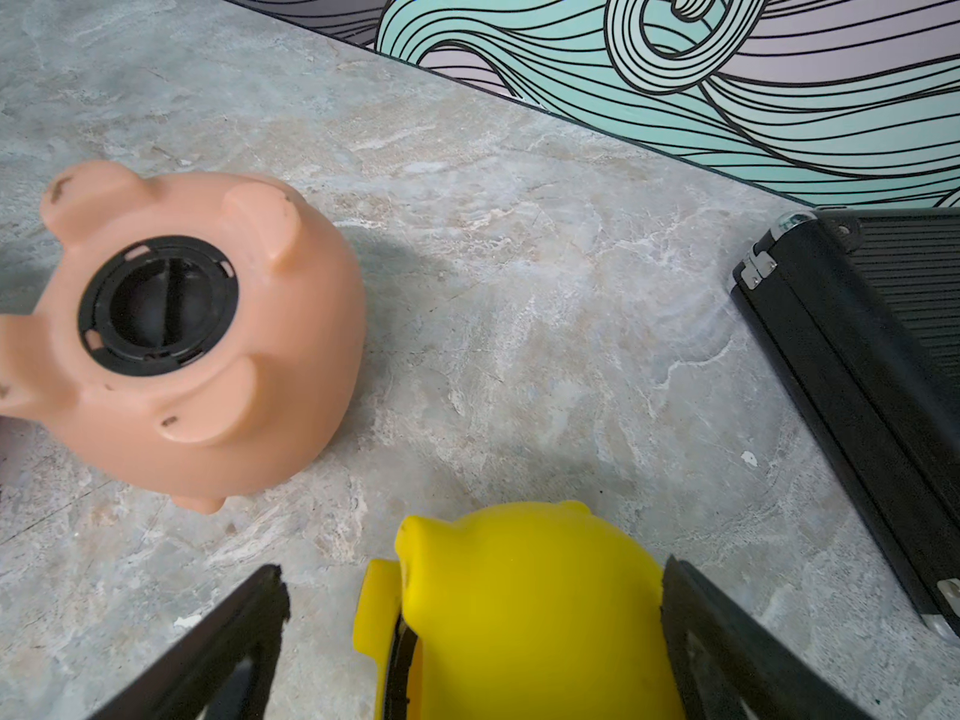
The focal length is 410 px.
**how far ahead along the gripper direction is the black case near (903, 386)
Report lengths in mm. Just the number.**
105

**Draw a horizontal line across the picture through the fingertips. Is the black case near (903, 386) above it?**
yes

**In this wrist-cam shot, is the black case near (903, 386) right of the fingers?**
yes

